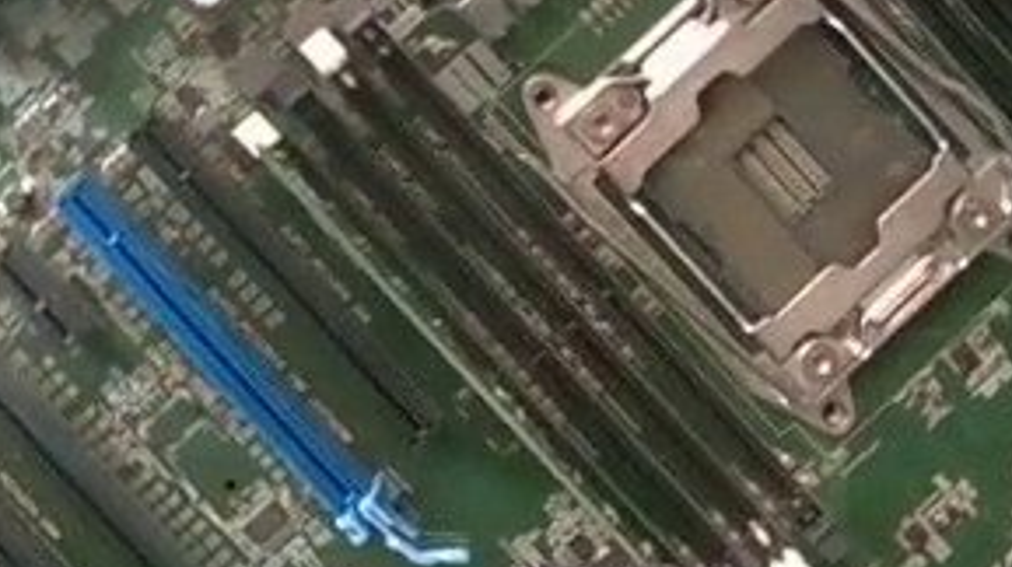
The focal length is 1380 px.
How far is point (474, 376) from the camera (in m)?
0.27
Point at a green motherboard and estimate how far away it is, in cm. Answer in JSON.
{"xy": [309, 61], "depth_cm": 28.9}
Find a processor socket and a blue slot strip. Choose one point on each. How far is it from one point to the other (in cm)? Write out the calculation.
Processor socket: at (775, 155), depth ≈ 30.7 cm
Blue slot strip: at (365, 498), depth ≈ 29.0 cm
Gap in the image plane ≈ 11.4 cm
Depth gap = 30.7 − 29.0 = 1.7 cm
Distance = √(gap in the image plane² + depth gap²) = √(11.4² + 1.7²) = 11.5 cm
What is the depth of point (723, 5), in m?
0.30
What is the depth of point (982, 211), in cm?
30.1
